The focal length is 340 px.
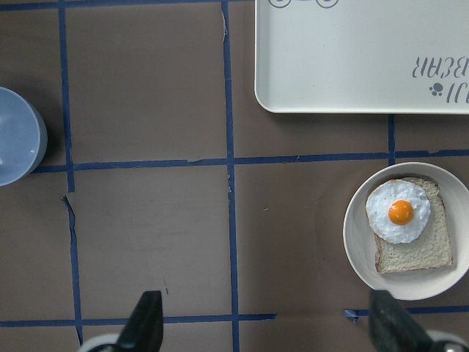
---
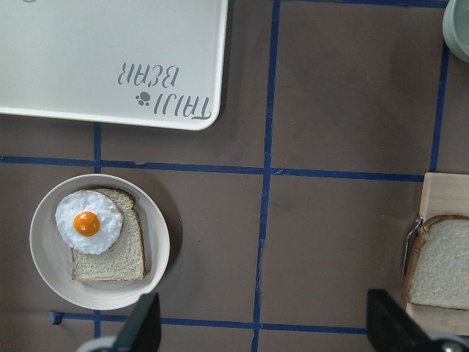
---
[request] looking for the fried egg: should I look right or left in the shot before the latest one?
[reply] Right.
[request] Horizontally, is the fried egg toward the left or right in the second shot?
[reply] Left.
